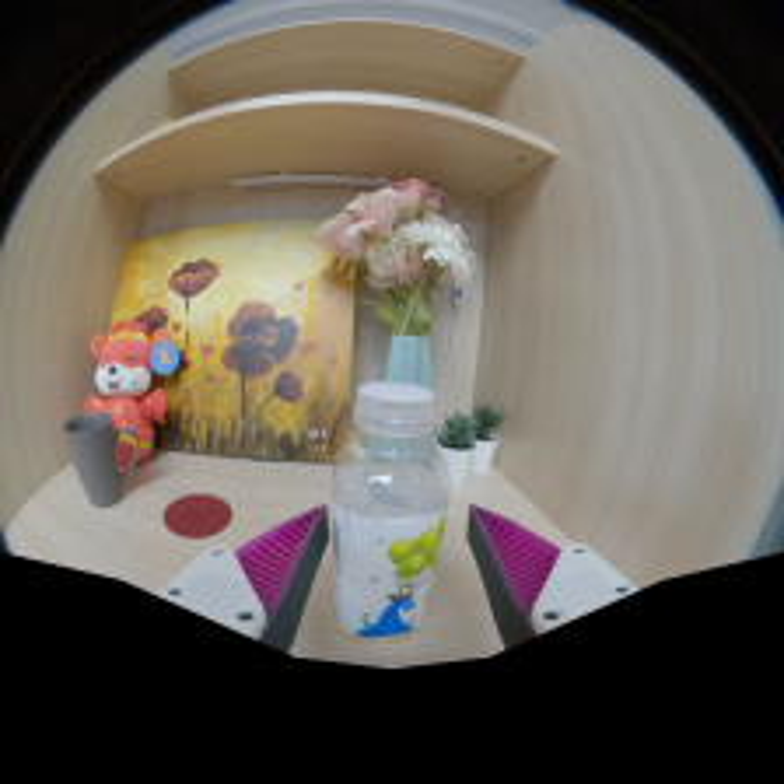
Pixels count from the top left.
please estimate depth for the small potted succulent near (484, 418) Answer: About 46.1 cm.
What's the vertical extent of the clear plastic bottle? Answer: About 18.0 cm.
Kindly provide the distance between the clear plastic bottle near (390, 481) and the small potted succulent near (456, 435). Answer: About 30.6 cm.
